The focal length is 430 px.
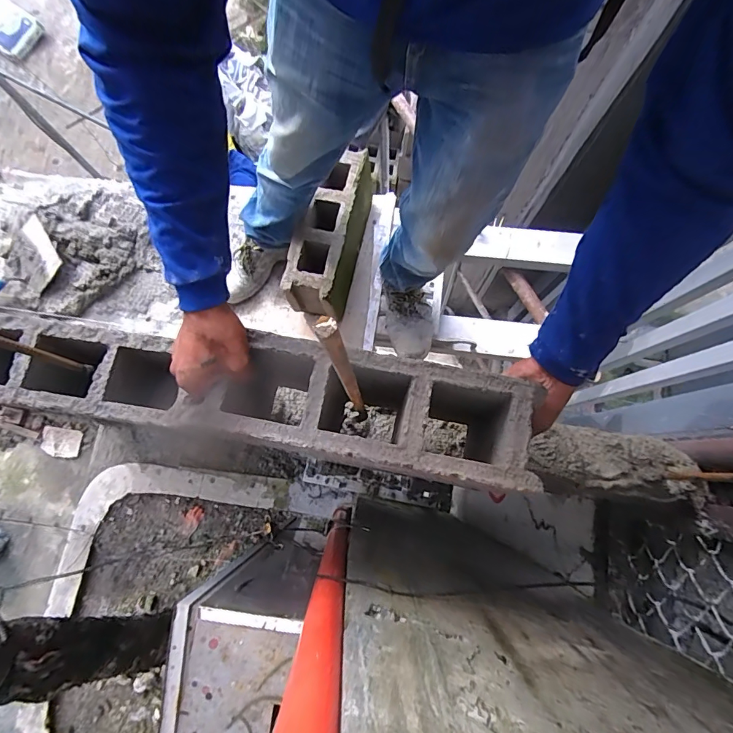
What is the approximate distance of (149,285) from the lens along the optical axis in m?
1.193

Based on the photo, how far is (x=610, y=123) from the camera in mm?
1326

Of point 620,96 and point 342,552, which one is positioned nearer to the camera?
point 342,552

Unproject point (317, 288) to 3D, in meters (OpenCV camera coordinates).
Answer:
(-0.109, -0.175, 0.953)

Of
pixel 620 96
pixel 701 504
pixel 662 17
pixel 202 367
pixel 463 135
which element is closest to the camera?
pixel 202 367

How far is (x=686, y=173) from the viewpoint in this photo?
11.82 inches

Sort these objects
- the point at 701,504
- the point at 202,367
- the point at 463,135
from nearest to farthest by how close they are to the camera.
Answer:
the point at 202,367, the point at 463,135, the point at 701,504

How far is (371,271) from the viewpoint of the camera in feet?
3.805

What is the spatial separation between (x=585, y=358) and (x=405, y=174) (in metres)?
2.323

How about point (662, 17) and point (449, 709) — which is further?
point (662, 17)

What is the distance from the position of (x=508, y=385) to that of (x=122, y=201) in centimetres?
129.3

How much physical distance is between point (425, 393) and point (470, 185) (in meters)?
0.299

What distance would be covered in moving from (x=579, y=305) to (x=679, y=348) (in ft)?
2.986

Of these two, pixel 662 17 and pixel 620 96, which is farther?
pixel 620 96

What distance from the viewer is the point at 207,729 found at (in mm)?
745

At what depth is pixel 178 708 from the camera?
751 millimetres

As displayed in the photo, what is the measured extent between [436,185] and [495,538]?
4.864ft

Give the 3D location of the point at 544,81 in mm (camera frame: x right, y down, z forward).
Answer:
(195, -312, 468)

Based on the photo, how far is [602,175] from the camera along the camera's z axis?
1.501 metres

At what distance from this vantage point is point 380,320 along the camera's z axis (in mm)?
1137

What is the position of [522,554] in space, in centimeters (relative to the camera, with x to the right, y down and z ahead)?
(50.8, 61.0, 138.8)

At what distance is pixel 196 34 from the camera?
0.315 m

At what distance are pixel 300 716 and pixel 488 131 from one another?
0.646 m
